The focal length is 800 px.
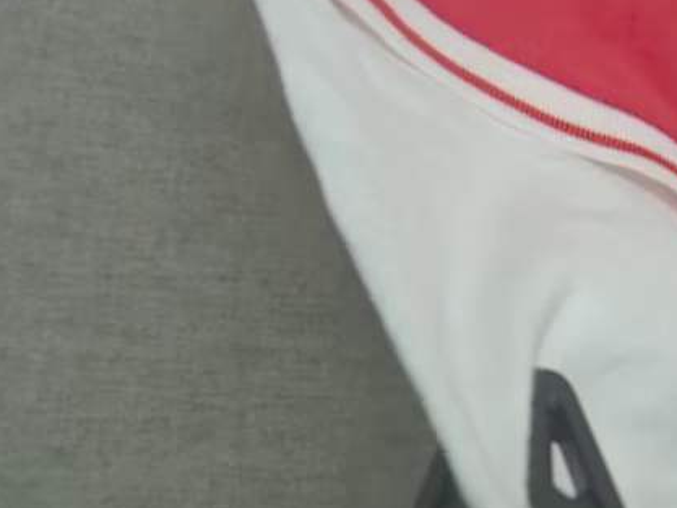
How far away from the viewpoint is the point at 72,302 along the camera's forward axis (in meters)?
0.189

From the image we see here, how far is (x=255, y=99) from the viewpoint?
21.8 cm

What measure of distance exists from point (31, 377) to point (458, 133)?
0.101 m

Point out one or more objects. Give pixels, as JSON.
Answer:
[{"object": "pinched shirt", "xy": [541, 263]}]

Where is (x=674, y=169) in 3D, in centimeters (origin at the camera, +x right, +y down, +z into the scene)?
(7.5, -2.0, 17.2)

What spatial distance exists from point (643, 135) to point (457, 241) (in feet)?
0.239

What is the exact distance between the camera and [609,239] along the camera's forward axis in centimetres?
15.5

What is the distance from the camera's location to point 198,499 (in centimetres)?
17.2

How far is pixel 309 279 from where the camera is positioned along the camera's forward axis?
196 mm

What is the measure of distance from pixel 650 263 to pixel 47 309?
5.04 inches

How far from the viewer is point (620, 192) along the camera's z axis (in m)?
0.166

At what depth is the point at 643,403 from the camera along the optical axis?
150 mm

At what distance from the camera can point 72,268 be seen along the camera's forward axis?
193 mm

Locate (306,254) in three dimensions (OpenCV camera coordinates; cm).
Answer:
(-0.7, 0.0, 19.9)
